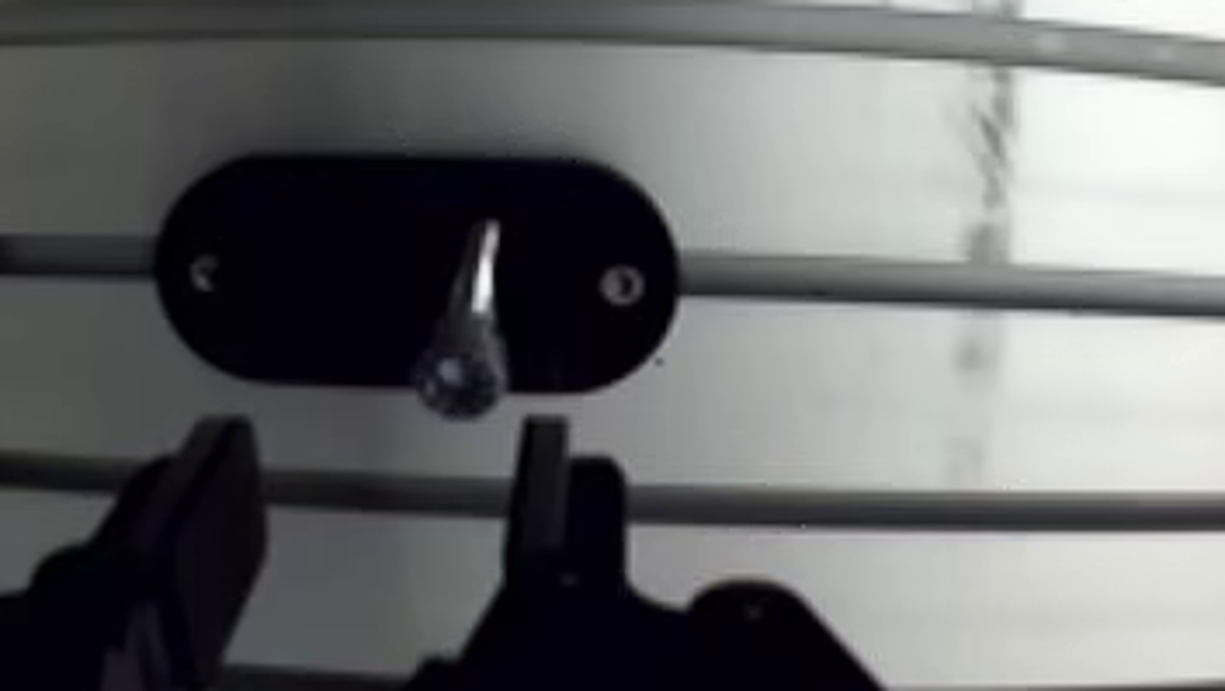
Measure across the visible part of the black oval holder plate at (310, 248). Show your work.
True size ≈ 10.4 cm
Edge pixels: (154, 268), (678, 280)
Apparent size = sqrt((678 - 154)^2 + (280 - 268)^2) = 524 px
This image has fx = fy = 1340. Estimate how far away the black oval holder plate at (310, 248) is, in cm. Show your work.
Depth = focal length * true size / apparent size = 1340 * 10.4 / 524 = 26.6 cm
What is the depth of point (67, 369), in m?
0.272
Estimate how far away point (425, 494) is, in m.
0.284
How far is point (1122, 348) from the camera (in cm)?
26.8
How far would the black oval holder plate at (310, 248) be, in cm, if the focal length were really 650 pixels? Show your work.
Depth = focal length * true size / apparent size = 650 * 10.4 / 524 = 12.9 cm
